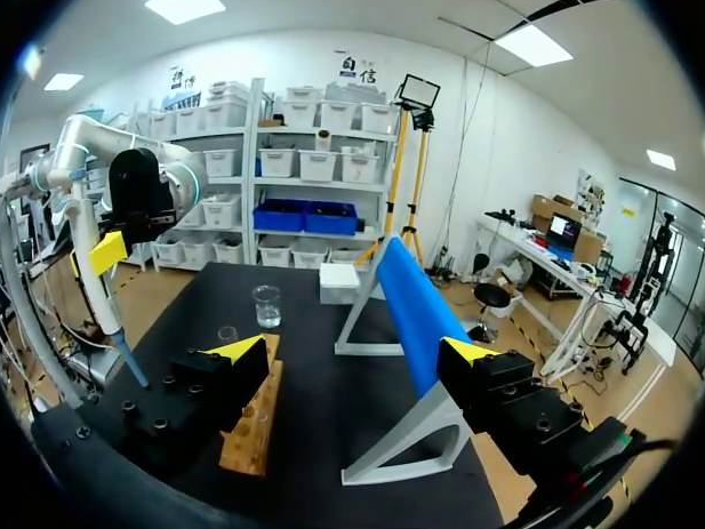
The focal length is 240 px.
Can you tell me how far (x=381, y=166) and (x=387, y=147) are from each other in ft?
0.659

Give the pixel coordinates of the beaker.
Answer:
[267, 305]

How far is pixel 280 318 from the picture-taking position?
56.3 cm

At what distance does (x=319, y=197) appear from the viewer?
237.7cm

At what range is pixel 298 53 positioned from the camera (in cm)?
168.1

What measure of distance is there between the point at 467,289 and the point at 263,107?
109.80 inches

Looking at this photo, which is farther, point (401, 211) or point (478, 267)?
point (401, 211)

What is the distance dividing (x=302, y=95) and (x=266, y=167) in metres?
0.667

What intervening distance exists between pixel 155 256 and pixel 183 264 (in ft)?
1.318

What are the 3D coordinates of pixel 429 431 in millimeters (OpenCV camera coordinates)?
(64, 141, 160)

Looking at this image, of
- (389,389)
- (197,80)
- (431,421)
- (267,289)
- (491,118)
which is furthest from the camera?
(491,118)

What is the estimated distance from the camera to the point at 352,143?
6.310ft

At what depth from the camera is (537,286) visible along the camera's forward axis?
259.5 cm

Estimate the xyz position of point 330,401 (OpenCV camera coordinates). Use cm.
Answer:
(-3.9, 24.3, 37.8)

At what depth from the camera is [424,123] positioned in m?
1.706

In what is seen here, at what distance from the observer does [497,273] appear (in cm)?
204.3

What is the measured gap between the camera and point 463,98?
1.978 metres

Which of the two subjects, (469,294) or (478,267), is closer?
(478,267)
